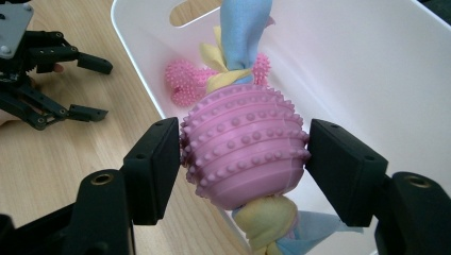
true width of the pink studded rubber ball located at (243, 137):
2.1in.
